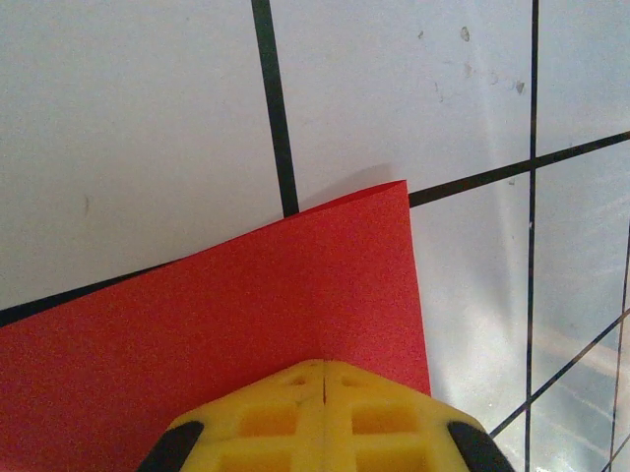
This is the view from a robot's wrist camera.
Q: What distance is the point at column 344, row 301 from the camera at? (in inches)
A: 3.6 inches
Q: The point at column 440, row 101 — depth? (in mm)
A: 104 millimeters
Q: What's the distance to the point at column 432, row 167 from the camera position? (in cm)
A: 10.6 centimeters
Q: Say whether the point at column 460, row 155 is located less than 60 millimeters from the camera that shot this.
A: No
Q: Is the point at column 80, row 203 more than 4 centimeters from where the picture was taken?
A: Yes
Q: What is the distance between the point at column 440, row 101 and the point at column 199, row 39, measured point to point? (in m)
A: 0.066 meters
